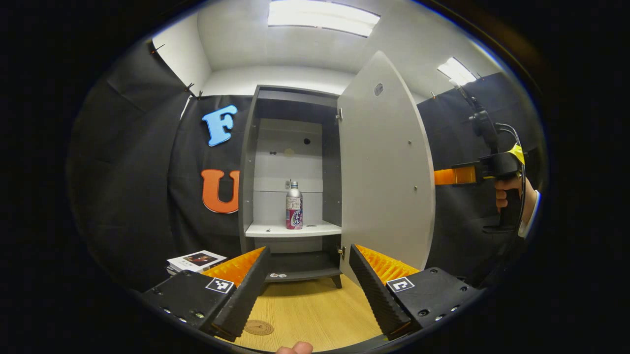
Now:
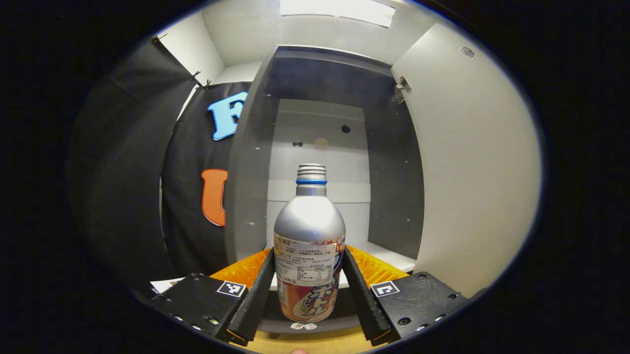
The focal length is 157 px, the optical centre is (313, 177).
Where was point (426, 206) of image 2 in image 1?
[344, 193]
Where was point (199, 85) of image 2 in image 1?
[192, 96]
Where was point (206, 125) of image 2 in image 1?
[202, 133]
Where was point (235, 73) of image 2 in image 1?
[222, 81]
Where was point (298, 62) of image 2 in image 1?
[272, 100]
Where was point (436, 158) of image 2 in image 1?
[349, 166]
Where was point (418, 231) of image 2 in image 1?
[342, 208]
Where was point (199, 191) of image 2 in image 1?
[200, 187]
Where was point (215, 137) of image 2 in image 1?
[210, 144]
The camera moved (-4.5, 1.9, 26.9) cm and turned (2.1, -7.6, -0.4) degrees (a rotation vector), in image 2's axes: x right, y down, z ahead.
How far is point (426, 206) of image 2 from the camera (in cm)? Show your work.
In image 1: (344, 193)
Lens distortion: too large to triangulate
Estimated depth ~ 25.0 cm
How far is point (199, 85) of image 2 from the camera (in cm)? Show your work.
In image 1: (192, 96)
Lens distortion: too large to triangulate
Estimated depth ~ 74.1 cm
